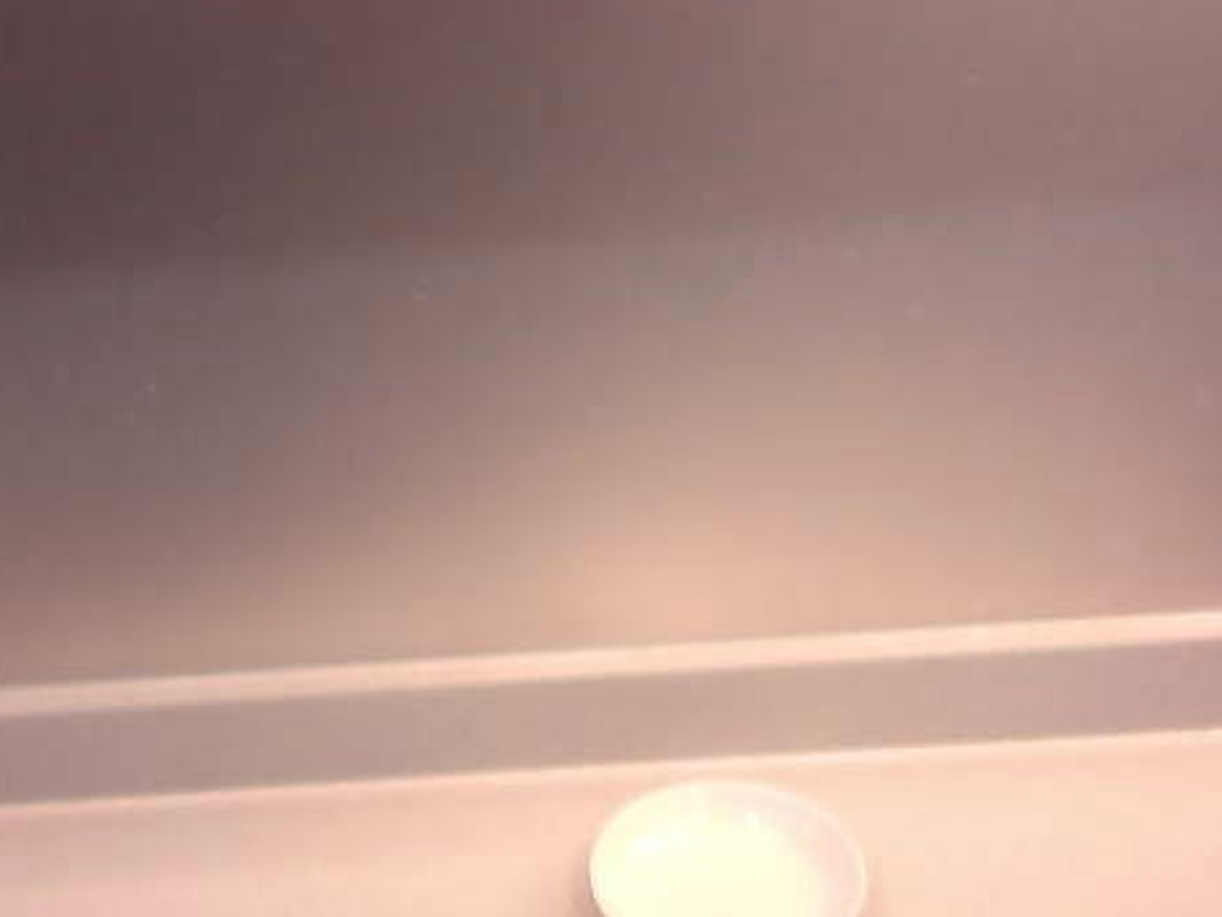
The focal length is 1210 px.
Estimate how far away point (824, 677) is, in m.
0.535
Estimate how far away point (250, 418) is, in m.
0.492
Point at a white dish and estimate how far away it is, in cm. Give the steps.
Pixel: (728, 880)
Opposite edges: (592, 882), (865, 882)
Span in the image = 865 - 592 = 273 px
True span ≈ 10.0 cm
Distance from the camera = focal length * true span / span in the image = 1210 * 10.0 / 273 = 44.3 cm
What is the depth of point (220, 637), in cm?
53.5
